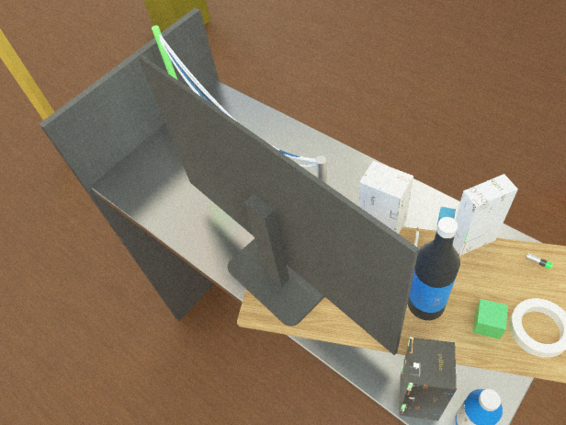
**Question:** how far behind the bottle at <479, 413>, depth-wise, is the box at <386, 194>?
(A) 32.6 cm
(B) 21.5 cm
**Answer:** B

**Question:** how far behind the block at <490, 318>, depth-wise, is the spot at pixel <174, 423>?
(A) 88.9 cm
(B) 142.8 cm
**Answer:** A

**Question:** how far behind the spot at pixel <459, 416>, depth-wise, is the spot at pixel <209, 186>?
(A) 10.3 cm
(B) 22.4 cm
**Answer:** B

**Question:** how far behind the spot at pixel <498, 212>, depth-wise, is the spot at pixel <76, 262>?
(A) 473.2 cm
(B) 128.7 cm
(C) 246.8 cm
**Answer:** B

